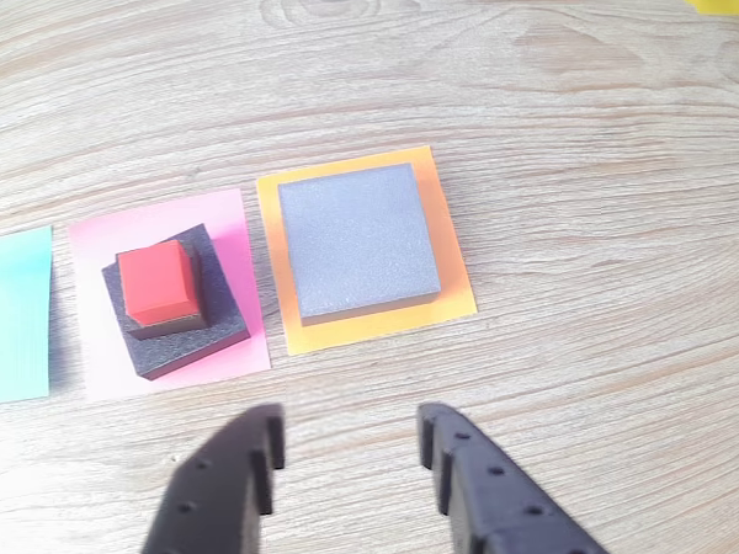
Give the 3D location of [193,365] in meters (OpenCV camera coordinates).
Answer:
(-0.159, 0.080, 0.267)

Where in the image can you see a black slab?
[216,299]

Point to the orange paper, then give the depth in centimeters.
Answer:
(450, 292), 29.4 centimeters

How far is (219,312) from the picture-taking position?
0.859 ft

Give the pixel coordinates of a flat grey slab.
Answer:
(355,239)

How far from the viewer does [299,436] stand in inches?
10.23

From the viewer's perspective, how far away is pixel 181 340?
256 mm

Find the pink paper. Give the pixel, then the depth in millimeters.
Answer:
[235, 219], 299 millimeters

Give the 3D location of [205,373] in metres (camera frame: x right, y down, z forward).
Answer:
(-0.148, 0.087, 0.265)

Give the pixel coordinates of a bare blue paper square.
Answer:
(9, 314)

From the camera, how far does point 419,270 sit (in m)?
0.272

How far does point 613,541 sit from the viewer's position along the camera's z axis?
25.2 cm

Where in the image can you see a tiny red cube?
[158, 282]

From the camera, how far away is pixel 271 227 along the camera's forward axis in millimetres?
298

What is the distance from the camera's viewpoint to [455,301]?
0.293m

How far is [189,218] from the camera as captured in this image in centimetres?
29.7
